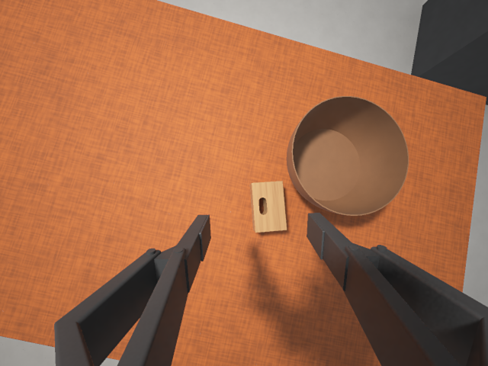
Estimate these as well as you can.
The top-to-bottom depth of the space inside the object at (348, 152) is 6.9 cm.
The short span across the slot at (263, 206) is 1.1 cm.
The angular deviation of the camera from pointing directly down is 7 deg.
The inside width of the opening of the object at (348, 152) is 15.2 cm.
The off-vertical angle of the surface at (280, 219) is 90 deg.
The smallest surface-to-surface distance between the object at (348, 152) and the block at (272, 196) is 1.1 cm.
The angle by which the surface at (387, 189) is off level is 84 deg.
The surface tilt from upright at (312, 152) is 90 deg.
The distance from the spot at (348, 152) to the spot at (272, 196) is 15.2 cm.
